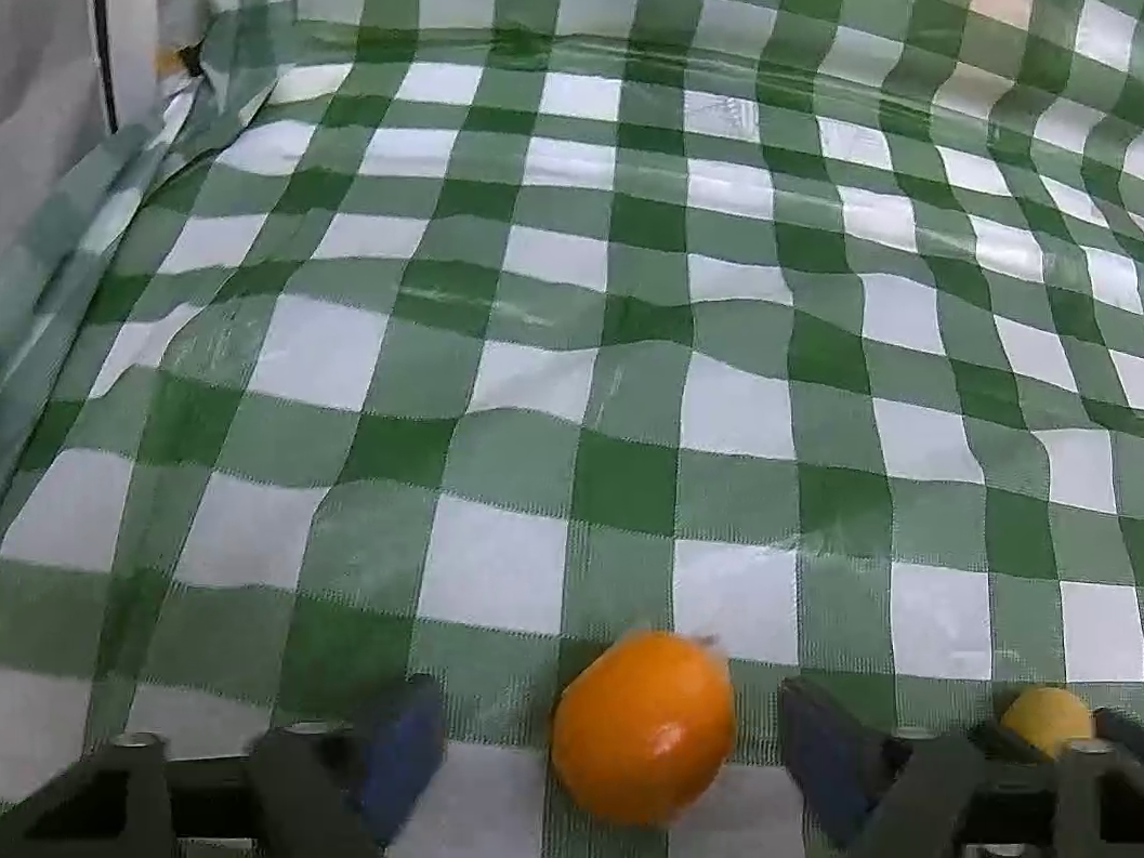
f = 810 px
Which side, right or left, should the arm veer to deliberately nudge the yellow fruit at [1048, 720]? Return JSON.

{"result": "right"}

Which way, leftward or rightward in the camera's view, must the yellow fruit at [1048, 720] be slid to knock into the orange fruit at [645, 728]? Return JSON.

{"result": "leftward"}

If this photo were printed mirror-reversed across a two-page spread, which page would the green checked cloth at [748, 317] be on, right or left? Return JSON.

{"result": "left"}

